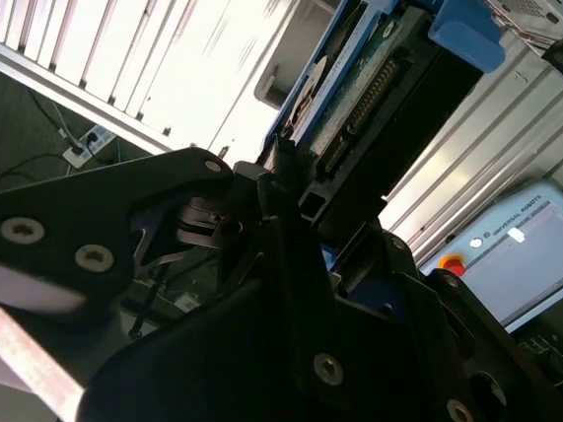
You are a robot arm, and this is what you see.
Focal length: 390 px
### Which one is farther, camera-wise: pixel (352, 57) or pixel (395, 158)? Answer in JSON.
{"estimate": "pixel (352, 57)"}

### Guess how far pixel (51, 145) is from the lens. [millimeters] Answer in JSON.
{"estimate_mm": 1485}

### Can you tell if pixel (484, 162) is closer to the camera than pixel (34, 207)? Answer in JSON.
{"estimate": false}

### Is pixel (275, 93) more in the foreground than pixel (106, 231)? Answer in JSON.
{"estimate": false}

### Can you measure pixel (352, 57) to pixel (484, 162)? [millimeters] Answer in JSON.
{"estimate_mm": 468}

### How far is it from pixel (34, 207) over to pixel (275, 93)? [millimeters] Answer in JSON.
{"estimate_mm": 440}

